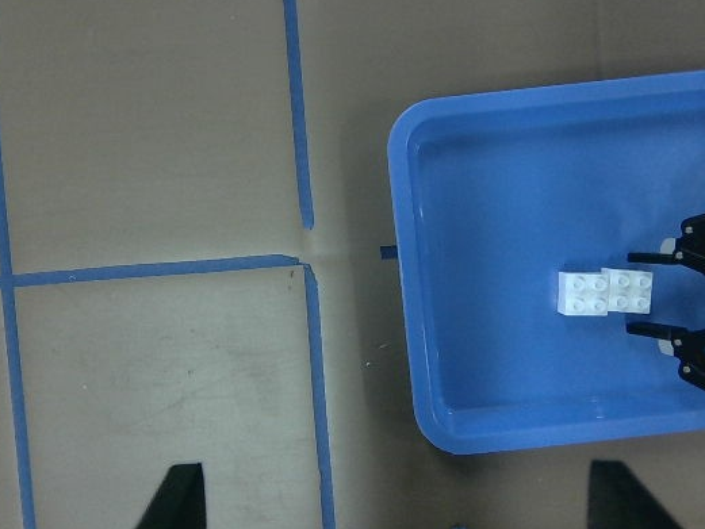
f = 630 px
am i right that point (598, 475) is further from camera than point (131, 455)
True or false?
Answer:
False.
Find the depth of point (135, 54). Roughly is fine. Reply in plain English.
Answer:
By my estimate, point (135, 54) is 486 mm from the camera.
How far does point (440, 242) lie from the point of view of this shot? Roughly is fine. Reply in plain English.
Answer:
The camera is separated from point (440, 242) by 493 mm.
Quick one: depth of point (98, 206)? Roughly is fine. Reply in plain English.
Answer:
Point (98, 206) sits 495 mm from the camera.
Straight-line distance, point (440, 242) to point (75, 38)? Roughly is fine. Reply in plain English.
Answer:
The 3D distance between point (440, 242) and point (75, 38) comes to 329 mm.
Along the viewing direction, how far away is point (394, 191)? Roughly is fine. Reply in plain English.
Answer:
From the lens, point (394, 191) is about 445 mm away.
